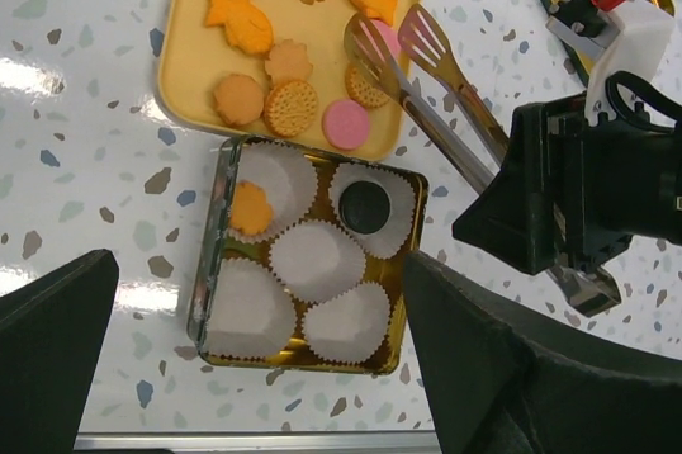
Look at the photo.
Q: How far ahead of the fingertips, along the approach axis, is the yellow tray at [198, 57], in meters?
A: Still 0.252m.
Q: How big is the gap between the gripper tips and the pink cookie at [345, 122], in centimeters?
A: roughly 30.1cm
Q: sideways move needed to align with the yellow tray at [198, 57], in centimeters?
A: It's 5.8cm to the left.
